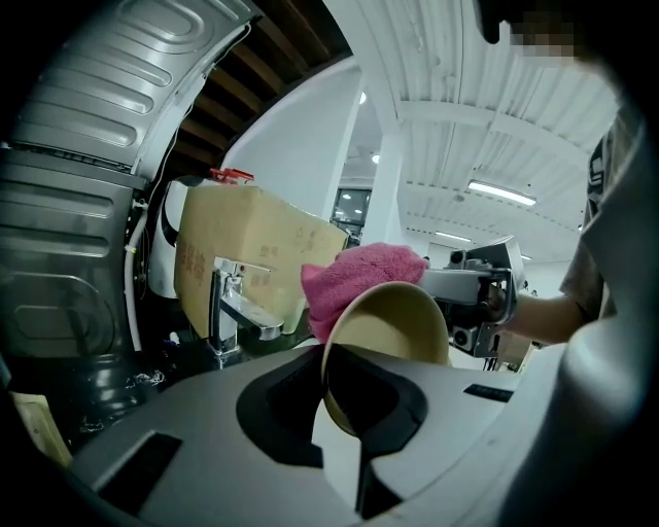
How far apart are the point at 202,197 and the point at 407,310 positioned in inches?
22.27

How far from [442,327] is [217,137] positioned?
6.759ft

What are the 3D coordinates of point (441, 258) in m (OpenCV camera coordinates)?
(3.315, -0.125, 4.033)

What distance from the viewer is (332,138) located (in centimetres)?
85.2

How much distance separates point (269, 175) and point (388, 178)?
3.927ft

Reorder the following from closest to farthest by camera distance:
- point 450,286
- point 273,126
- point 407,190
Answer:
point 450,286, point 273,126, point 407,190

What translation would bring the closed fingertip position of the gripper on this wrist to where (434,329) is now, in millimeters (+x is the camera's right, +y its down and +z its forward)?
(93, 11, 17)

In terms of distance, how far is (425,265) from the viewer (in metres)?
0.135

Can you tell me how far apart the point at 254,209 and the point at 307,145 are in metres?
0.964

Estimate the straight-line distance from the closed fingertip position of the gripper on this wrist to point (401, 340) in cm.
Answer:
7.0

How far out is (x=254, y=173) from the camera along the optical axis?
117.6 cm

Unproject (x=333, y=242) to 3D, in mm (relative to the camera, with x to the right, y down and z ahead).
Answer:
(16, -84, 624)

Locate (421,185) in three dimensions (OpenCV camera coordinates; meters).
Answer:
(1.800, -1.511, 2.593)

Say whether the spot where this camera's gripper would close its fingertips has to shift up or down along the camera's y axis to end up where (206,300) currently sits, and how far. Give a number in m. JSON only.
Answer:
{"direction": "down", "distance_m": 0.041}

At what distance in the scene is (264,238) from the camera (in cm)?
33.3

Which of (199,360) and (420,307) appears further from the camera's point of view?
(199,360)

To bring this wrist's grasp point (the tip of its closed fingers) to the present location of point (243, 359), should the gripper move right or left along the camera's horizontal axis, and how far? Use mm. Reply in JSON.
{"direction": "left", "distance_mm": 160}

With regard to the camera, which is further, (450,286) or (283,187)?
(283,187)

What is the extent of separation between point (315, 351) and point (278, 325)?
0.109 meters

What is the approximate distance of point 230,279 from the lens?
219 mm

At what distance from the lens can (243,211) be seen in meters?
0.288

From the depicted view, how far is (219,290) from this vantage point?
21.1cm

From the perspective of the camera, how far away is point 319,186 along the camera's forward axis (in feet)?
2.855

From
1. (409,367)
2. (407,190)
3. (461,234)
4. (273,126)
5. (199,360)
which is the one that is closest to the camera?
(409,367)

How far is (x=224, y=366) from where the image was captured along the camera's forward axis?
0.197 metres

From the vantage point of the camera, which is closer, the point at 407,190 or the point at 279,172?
the point at 279,172

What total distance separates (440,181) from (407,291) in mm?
3247
